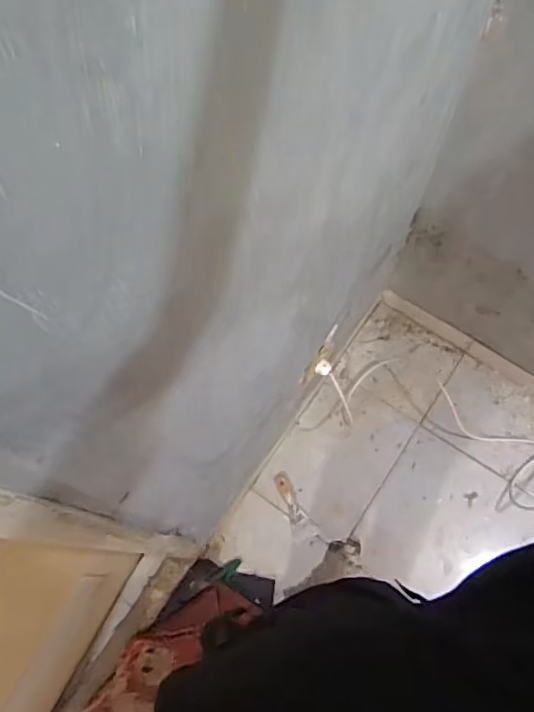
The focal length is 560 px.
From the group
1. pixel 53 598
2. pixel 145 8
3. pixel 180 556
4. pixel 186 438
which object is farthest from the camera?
pixel 180 556

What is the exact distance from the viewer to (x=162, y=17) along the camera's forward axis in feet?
0.90

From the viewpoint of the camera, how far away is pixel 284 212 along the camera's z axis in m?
0.57

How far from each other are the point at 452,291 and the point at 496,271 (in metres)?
0.17

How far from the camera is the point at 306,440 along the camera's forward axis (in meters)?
1.53

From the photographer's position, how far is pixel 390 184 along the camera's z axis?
891 millimetres

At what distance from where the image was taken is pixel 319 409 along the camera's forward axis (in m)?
1.56

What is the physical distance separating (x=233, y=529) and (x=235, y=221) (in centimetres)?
114.0

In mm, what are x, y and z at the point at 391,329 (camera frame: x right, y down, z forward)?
(370, -79, 1666)

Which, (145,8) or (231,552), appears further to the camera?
(231,552)

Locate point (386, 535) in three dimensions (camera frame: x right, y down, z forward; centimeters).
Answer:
(31.1, 46.8, 145.9)

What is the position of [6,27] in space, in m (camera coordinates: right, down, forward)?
(-0.099, -0.124, 0.212)

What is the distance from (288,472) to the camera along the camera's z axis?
59.23 inches

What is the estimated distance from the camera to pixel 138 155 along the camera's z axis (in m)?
0.32

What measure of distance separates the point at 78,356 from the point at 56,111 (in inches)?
7.42

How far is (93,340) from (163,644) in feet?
3.94

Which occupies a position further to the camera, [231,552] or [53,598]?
[231,552]

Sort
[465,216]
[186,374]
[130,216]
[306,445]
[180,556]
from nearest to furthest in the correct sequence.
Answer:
[130,216] → [186,374] → [465,216] → [180,556] → [306,445]

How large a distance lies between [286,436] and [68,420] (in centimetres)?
111.8

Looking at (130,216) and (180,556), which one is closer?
(130,216)

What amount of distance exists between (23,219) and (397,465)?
1.39 meters

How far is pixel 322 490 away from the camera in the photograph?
1501mm

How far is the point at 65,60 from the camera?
0.798 feet
